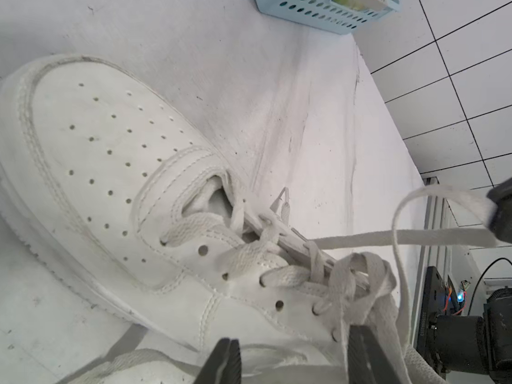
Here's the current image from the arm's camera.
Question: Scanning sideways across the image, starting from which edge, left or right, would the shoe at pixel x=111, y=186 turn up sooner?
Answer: left

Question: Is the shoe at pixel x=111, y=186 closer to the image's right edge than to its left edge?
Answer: no

